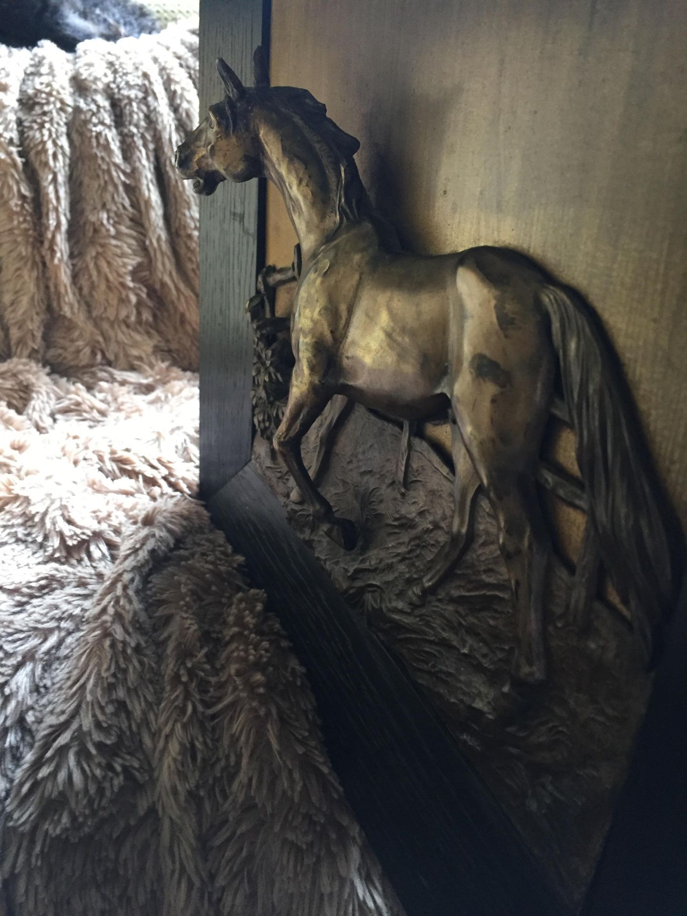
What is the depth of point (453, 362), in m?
0.345
